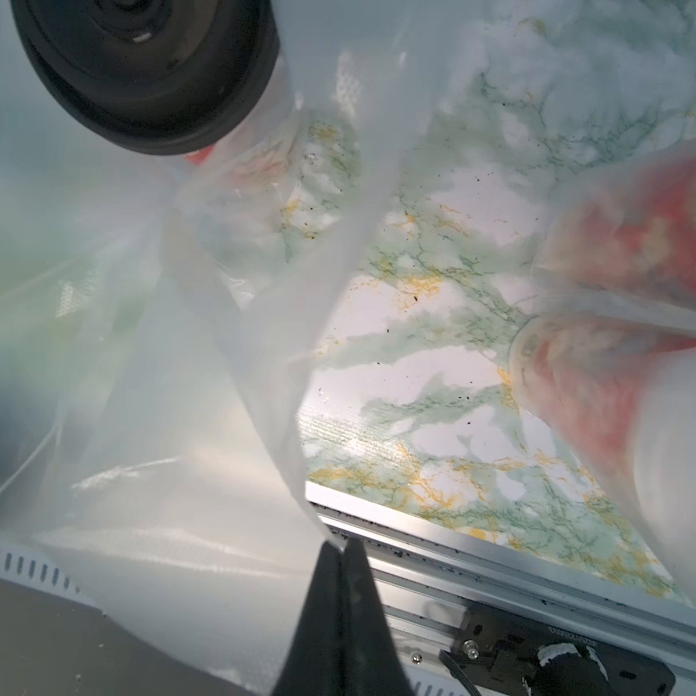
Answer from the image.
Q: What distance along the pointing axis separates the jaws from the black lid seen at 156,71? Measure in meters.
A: 0.082 m
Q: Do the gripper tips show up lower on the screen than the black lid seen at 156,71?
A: Yes
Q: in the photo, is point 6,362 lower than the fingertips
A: No
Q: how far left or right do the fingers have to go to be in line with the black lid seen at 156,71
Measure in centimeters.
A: Left by 5.5 cm
